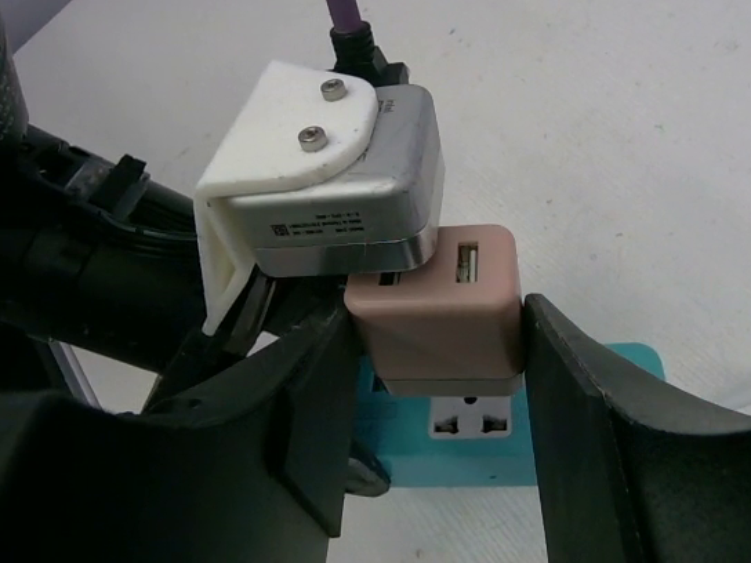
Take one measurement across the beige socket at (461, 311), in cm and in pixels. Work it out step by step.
Physical size ≈ 3.8 cm
Opposite edges: (355, 318), (520, 308)
Size in the image = √((520 − 355)² + (318 − 308)²) = 165 px
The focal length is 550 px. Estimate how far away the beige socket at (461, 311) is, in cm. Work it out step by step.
Depth = focal length × physical size / size in the image = 550 × 3.8 / 165 = 12.7 cm
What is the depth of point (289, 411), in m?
0.08
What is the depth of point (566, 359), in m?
0.10
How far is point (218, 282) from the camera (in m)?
0.13
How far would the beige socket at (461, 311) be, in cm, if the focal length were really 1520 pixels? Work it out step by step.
Depth = focal length × physical size / size in the image = 1520 × 3.8 / 165 = 35.0 cm
